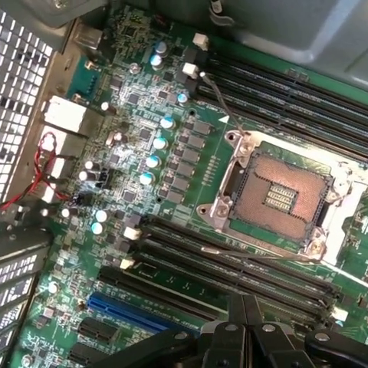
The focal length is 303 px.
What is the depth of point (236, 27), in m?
0.200
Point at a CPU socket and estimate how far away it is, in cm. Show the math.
Pixel: (274, 195)
Edges: (224, 175), (343, 222)
Size in pixels = √((343 - 224)² + (222 - 175)²) = 128 px
Physical size ≈ 8.7 cm
Distance from the camera = focal length × physical size / size in pixels = 303 × 8.7 / 128 = 20.6 cm
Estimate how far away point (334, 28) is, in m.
0.160
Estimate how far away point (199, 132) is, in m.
0.210
